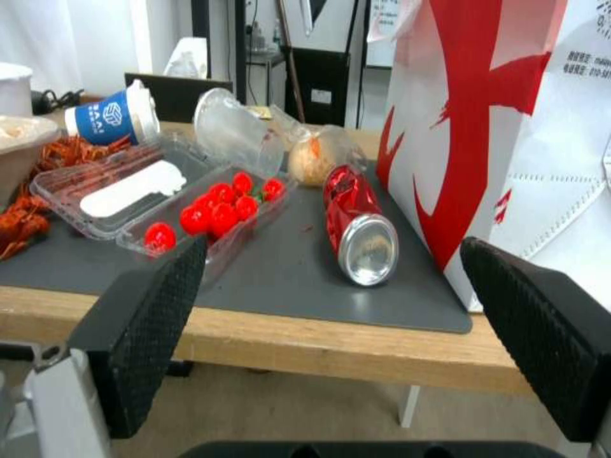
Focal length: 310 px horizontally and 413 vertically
the can @ [363, 239] z distance from camera (centimeters) ... 27
the cup @ [234, 135] z distance from camera (centimeters) ... 48
the red-and-white takeout bag @ [495, 150] z distance from camera (centimeters) ... 24
the can @ [363, 239] grasp width (centimeters) ... 5
the can @ [363, 239]–the red-and-white takeout bag @ [495, 150] distance (centimeters) ... 11
the can @ [363, 239] long side (centimeters) ... 13
